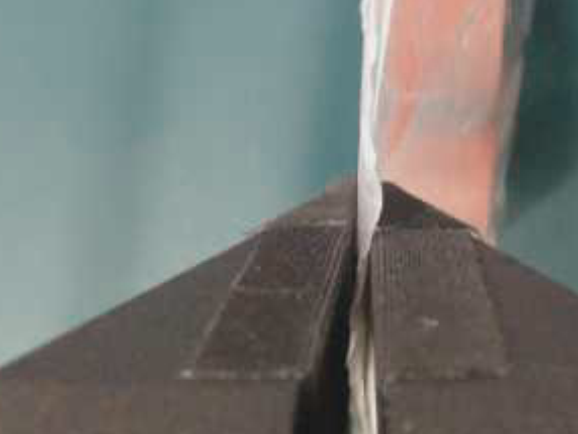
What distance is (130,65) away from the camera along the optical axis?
298 mm

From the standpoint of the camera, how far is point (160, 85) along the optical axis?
0.297m

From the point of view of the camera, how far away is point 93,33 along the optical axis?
298 mm

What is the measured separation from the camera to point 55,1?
29.7 centimetres

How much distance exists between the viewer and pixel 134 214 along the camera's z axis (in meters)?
0.308

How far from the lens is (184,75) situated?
0.296 m

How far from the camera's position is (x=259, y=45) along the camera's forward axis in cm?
29.0

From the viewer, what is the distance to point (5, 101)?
30.7cm

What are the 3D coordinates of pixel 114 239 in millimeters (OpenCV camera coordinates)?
(-41, 5, 311)

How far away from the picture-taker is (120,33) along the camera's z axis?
296 millimetres

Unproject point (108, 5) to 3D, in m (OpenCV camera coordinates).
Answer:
(-0.040, -0.047, 0.295)

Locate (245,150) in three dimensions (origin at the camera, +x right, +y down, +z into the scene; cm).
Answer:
(-1.0, -1.5, 29.8)

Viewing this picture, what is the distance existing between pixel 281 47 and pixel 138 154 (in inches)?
1.68
